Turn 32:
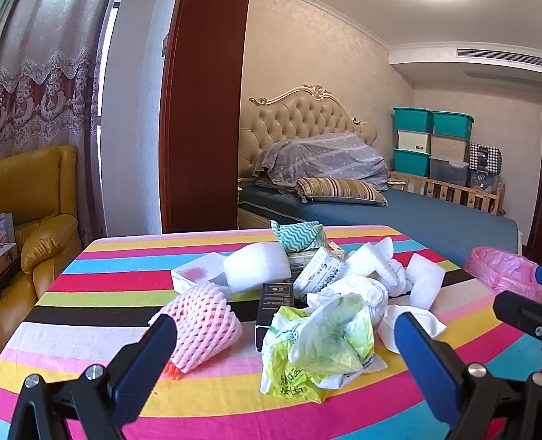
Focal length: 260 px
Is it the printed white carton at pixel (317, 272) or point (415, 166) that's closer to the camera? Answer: the printed white carton at pixel (317, 272)
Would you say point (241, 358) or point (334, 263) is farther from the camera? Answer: point (334, 263)
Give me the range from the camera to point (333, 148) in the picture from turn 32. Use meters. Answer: 2.099 m
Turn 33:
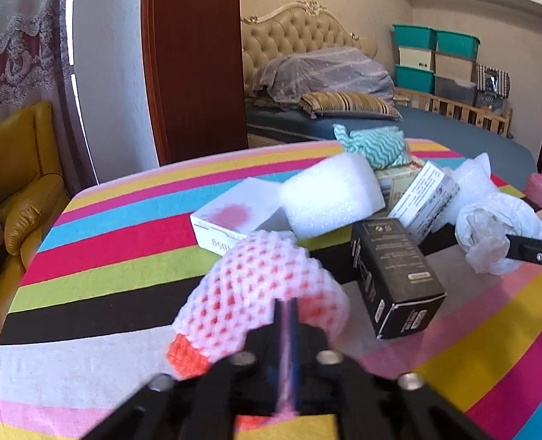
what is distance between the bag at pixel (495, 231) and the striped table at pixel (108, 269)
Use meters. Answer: 0.345 m
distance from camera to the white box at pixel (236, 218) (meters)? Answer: 0.219 m
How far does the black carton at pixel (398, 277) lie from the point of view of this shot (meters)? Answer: 0.143 m
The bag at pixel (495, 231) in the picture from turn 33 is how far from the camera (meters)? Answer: 0.144 m
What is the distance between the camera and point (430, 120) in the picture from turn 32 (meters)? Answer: 2.981 m
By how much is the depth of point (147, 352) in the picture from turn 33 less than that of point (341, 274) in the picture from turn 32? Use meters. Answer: 0.185 m
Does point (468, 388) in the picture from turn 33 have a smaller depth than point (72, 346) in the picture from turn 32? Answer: yep
